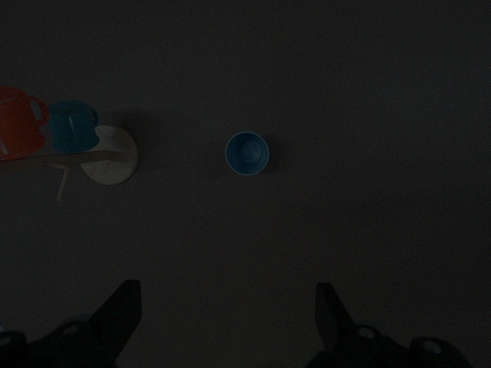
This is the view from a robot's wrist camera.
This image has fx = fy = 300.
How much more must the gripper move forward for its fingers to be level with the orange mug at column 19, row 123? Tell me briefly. About 21.9cm.
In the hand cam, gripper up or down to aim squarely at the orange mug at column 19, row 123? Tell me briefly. Go up to aim at the orange mug at column 19, row 123.
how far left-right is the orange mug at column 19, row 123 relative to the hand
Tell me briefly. Looks like 27.8cm to the left.
